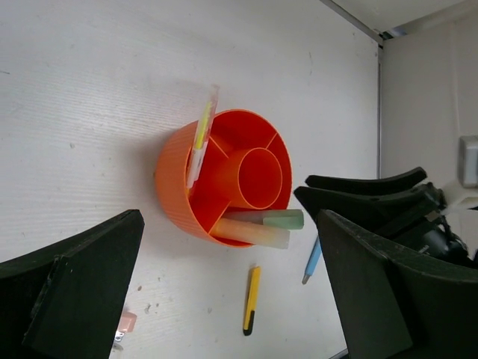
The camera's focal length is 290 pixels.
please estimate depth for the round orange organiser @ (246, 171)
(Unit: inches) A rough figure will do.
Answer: 13
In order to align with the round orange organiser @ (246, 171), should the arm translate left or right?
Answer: right
